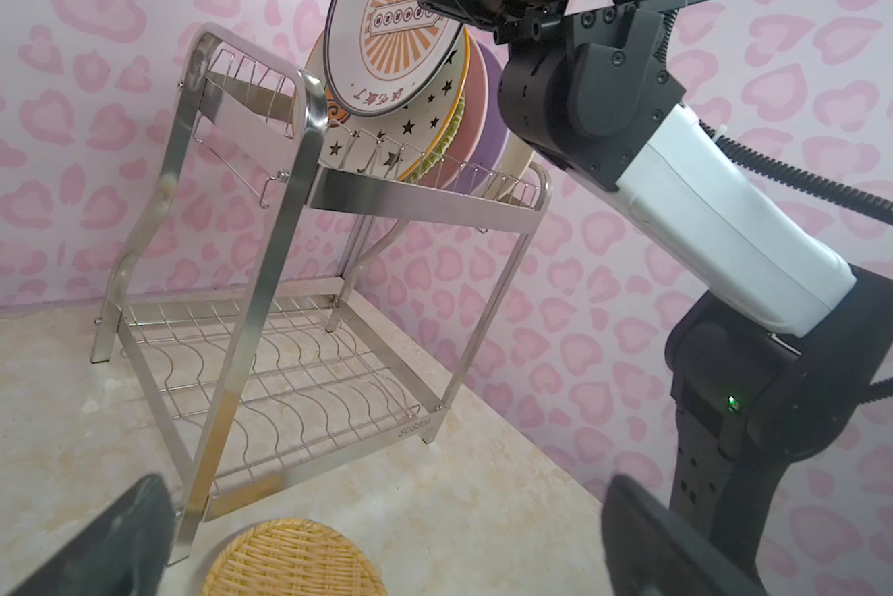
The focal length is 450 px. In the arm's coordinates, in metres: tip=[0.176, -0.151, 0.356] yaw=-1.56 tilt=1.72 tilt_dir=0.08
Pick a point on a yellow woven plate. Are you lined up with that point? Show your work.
Yellow woven plate: at (293, 586)
Spot straight below the gripper: below the picture
Error right in the picture ≈ 0.049 m
Error up in the picture ≈ 0.231 m
Picture right, in the arm's axes = (cos(yaw), sin(yaw)) = (cos(-1.56), sin(-1.56)) = (0.011, -1.000)
Picture up, in the arm's axes = (-sin(yaw), cos(yaw)) = (1.000, 0.011)
Move = error right · picture right + error up · picture up = 0.049 · (0.011, -1.000) + 0.231 · (1.000, 0.011) = (0.232, -0.046) m
Target = tip + move = (0.176, -0.151) + (0.232, -0.046) = (0.408, -0.197) m
Distance to move = √(0.232² + (-0.046)²) = 0.237 m
Lined up (within 0.02 m)? 0.237 ≥ 0.02, so no
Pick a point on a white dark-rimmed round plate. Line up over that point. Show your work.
White dark-rimmed round plate: at (387, 44)
Spot straight below the gripper: below the picture
Error right in the picture ≈ -0.041 m
Error up in the picture ≈ 0.421 m
Picture right, in the arm's axes = (cos(yaw), sin(yaw)) = (cos(-1.56), sin(-1.56)) = (0.011, -1.000)
Picture up, in the arm's axes = (-sin(yaw), cos(yaw)) = (1.000, 0.011)
Move = error right · picture right + error up · picture up = -0.041 · (0.011, -1.000) + 0.421 · (1.000, 0.011) = (0.421, 0.046) m
Target = tip + move = (0.176, -0.151) + (0.421, 0.046) = (0.597, -0.105) m
Distance to move = √(0.421² + 0.046²) = 0.424 m
Lined up to begin with (within 0.02 m)? 0.424 ≥ 0.02, so no
